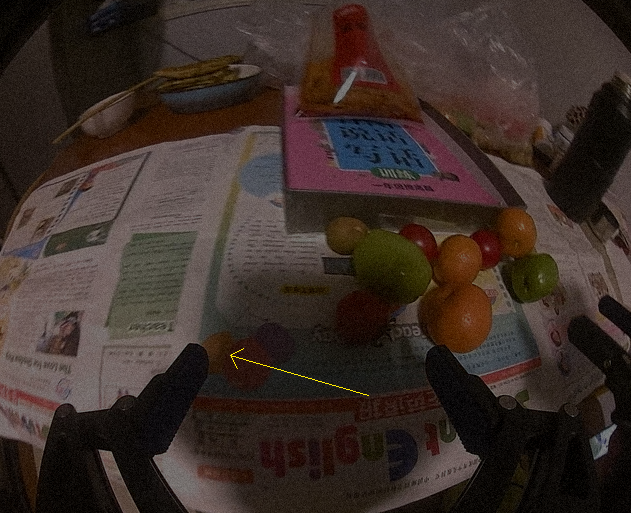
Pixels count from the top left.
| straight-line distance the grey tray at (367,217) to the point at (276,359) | 11.4 cm |
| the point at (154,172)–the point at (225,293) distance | 18.4 cm |
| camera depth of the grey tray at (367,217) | 18.3 cm |
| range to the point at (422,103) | 34.4 cm |
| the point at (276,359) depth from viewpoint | 13.3 cm |
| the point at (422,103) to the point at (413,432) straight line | 42.9 cm |
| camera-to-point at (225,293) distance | 15.5 cm |
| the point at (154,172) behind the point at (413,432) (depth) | 12.4 cm |
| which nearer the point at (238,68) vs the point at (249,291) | The point at (249,291) |
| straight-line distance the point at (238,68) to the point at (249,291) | 47.0 cm |
